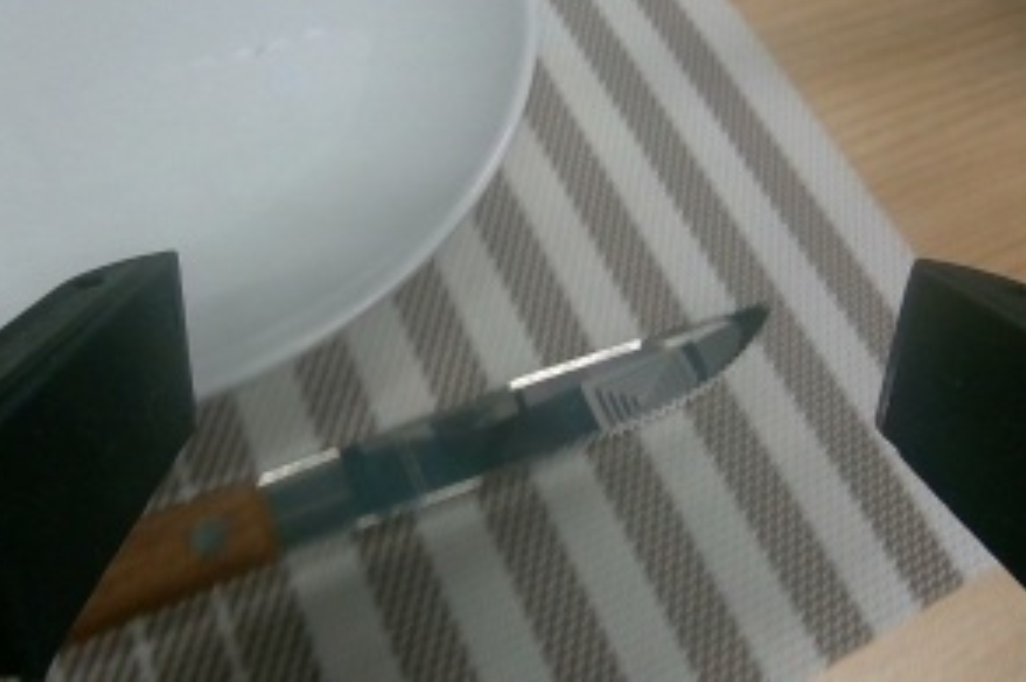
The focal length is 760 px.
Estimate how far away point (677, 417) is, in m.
0.149
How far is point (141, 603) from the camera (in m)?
0.117
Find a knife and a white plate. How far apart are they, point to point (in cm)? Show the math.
Knife: pixel (215, 536), depth ≈ 12.0 cm
White plate: pixel (96, 54), depth ≈ 17.0 cm
Difference across the image ≈ 10.0 cm
Depth difference = 17.0 - 12.0 = 5.0 cm
Straight-line distance = √(difference across the image² + depth difference²) = √(10.0² + 5.0²) = 11.2 cm
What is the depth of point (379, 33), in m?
0.180
